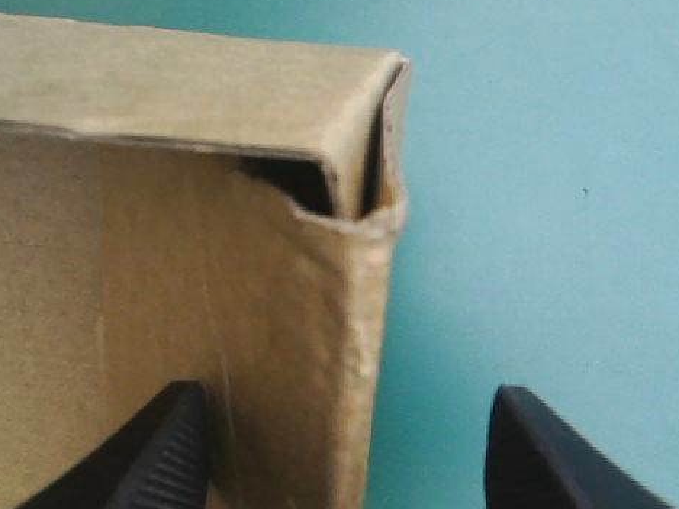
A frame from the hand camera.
Input: Does the teal-green cover at column 602, row 150 sit beyond the 600 millimeters mark from the camera? Answer in JSON.
Output: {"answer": false}
Input: Give me the range from the camera to the point at column 505, row 312. Measure in millimetres. Answer in JSON.
Output: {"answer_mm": 247}
Input: The point at column 627, row 364 vs the point at column 206, row 424: is the first one nearer the camera? Answer in JSON.
Output: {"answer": false}
